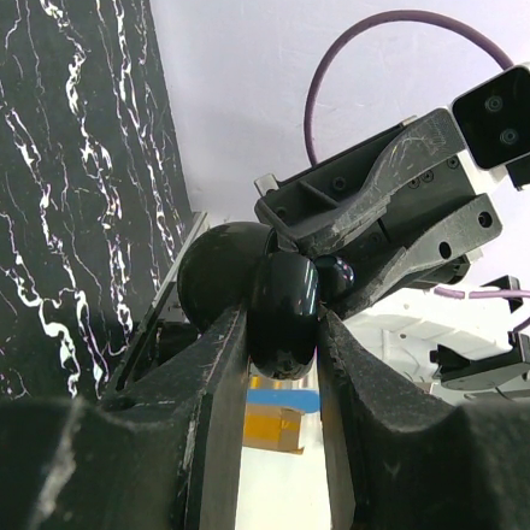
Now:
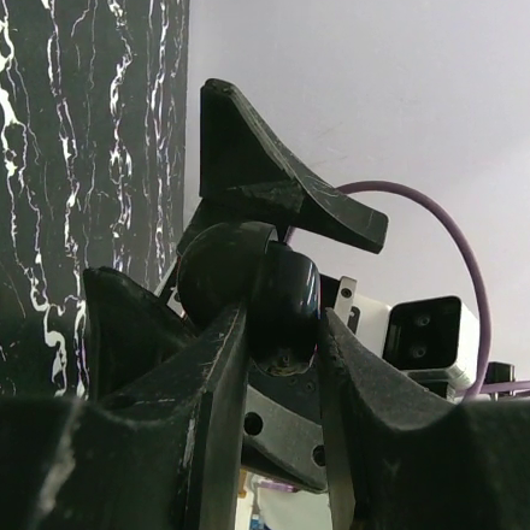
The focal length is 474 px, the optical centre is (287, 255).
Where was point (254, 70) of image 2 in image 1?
[226, 39]
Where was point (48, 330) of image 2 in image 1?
[47, 322]
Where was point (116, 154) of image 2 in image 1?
[88, 151]
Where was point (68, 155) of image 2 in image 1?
[30, 161]
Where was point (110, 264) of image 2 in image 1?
[106, 254]
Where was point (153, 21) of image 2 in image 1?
[104, 13]
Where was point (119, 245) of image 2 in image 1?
[113, 234]
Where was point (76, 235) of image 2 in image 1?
[58, 233]
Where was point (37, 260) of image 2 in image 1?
[18, 261]
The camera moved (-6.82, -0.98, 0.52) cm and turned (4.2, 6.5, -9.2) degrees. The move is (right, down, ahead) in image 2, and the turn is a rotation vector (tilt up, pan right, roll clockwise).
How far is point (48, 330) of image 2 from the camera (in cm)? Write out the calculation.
Match in image 1: (47, 322)
Lens distortion: small
With the camera's turn undone = (47, 322) rotated by (-4.2, -6.5, 9.2) degrees = (-39, 316)
Shift in x = -39 - 48 = -87 px
Pixels from centre = -39 - 287 = -326 px
Depth = (focal length * move right - pixels from centre * move ahead) / shift = (474 * (-6.82) - (-326) * 0.52) / (-87) = (-3232.68 - (-169.52)) / (-87) = -3063.16 / (-87) = 35.2 cm
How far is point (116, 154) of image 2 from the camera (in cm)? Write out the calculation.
Match in image 1: (88, 151)
Lens distortion: small
With the camera's turn undone = (88, 151) rotated by (-4.2, -6.5, 9.2) degrees = (43, 146)
Shift in x = 43 - 116 = -73 px
Pixels from centre = 43 - 287 = -244 px
Depth = (focal length * move right - pixels from centre * move ahead) / shift = (474 * (-6.82) - (-244) * 0.52) / (-73) = (-3232.68 - (-126.88)) / (-73) = -3105.8 / (-73) = 42.5 cm
